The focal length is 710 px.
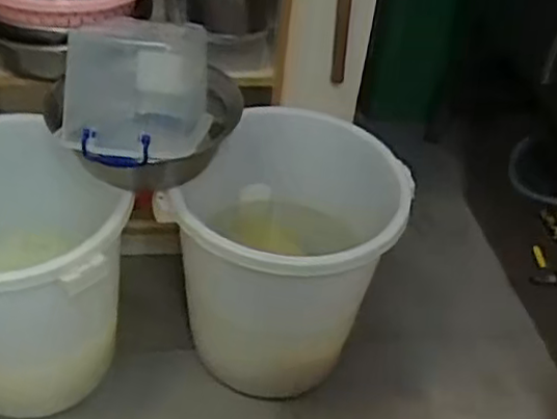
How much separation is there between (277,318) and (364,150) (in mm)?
367

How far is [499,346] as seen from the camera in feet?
5.445

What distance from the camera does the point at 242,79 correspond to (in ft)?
4.469

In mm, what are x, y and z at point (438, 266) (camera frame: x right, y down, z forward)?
(379, 136, 1707)

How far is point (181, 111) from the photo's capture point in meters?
1.317

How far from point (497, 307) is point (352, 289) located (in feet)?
2.011

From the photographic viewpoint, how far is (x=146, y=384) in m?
1.497

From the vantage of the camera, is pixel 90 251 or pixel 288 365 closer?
pixel 90 251

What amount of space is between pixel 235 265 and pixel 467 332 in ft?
2.379

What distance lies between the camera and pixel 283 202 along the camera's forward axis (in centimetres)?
149.6

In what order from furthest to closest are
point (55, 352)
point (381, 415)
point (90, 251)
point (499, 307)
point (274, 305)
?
point (499, 307) > point (381, 415) > point (55, 352) > point (274, 305) > point (90, 251)

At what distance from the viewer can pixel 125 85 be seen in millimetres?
1272

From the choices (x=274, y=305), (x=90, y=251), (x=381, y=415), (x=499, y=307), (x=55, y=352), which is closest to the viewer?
(x=90, y=251)

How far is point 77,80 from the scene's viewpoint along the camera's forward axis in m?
1.251

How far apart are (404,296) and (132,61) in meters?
0.822

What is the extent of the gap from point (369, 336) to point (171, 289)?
0.514 meters

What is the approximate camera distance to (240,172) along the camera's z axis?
1446mm

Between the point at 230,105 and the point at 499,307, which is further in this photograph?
the point at 499,307

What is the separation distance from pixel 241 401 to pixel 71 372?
0.355 m

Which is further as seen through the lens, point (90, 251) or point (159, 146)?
point (159, 146)

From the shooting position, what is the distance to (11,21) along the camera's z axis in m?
1.213

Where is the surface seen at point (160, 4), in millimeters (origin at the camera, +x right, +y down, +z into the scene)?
(-242, -420, 1447)

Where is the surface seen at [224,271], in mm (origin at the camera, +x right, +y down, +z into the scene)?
(-91, 106, 1208)
